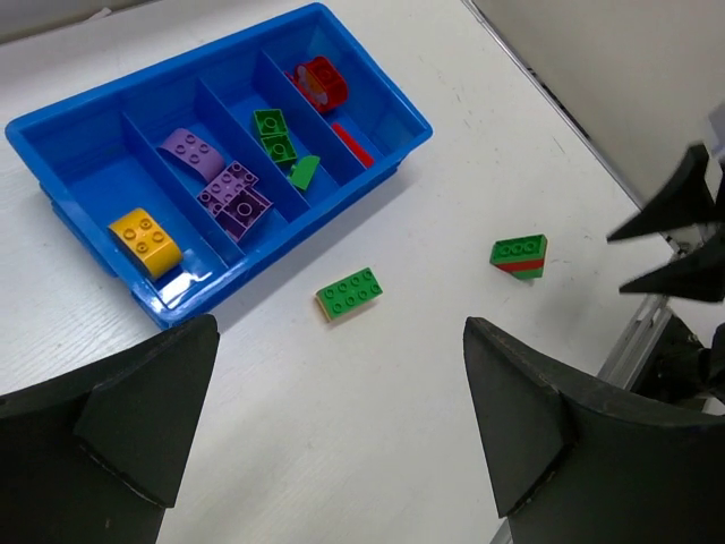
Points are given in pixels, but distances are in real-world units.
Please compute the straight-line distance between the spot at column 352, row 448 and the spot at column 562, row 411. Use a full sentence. The estimated distance from the spot at column 562, row 411 to the spot at column 352, row 448 is 38.7 cm.
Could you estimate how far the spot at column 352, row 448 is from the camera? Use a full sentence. The z-distance from the camera to the spot at column 352, row 448 is 43.6 cm.
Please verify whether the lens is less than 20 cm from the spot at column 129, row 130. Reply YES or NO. NO.
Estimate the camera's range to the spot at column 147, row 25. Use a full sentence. The camera is separated from the spot at column 147, row 25 by 50.3 cm.
